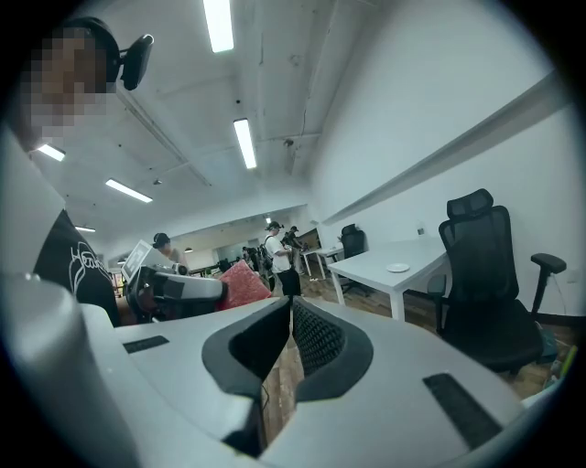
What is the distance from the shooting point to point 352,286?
2.182m

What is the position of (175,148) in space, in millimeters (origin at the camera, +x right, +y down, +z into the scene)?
(-2161, -1539, 1842)

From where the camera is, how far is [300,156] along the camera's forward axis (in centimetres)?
306.2

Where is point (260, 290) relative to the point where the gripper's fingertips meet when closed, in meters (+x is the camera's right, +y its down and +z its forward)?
(-0.028, 0.009, 0.033)

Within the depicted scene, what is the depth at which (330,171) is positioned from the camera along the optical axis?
245.6 centimetres

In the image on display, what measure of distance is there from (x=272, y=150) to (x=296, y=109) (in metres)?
1.124

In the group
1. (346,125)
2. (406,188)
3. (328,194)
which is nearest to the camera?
(406,188)

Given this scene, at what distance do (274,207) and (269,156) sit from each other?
132.0cm

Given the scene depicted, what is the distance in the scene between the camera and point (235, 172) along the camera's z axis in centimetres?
329.4

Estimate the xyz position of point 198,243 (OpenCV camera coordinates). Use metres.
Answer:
(-3.461, 0.412, 4.461)

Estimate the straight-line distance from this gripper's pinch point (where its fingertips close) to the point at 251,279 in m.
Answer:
0.057

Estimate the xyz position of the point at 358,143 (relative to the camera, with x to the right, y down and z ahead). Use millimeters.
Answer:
(847, -1153, 1527)

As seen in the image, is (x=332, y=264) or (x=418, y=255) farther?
(x=332, y=264)

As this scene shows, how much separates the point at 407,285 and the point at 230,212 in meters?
3.829

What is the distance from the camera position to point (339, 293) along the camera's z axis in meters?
1.426

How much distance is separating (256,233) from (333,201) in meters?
3.058

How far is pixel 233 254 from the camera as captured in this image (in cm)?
463.2

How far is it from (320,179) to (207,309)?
3.244 m

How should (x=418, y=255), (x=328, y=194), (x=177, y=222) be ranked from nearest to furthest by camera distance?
(x=418, y=255) → (x=328, y=194) → (x=177, y=222)

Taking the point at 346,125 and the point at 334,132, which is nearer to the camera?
the point at 346,125

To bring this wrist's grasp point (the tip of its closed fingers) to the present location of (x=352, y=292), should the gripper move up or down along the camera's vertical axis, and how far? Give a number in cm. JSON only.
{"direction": "down", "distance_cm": 94.5}

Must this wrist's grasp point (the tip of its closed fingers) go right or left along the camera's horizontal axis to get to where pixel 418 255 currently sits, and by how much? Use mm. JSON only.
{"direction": "right", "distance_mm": 898}

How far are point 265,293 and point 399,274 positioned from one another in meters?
0.807

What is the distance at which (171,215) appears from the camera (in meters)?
3.252

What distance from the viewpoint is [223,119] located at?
5.648 feet

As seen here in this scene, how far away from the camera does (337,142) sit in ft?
6.402
